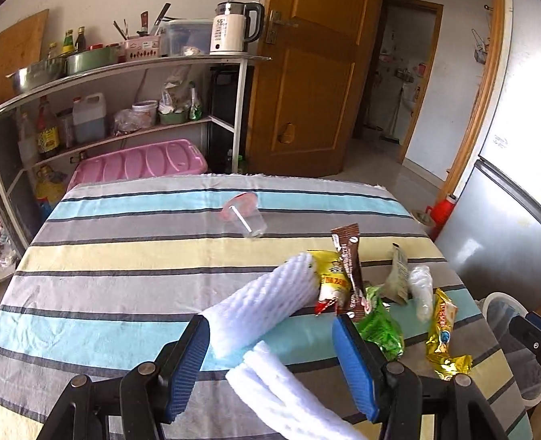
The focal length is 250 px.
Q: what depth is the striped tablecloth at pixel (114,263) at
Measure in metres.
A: The striped tablecloth at pixel (114,263) sits about 0.220 m away.
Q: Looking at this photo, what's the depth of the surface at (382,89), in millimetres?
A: 2808 mm, roughly.
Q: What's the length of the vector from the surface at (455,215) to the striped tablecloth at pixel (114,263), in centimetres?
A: They're about 89.7 cm apart.
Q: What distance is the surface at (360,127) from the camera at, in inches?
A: I'd estimate 110.8 in.
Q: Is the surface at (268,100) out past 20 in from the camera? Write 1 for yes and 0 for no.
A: 1
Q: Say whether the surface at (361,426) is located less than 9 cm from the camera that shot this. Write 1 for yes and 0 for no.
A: 0
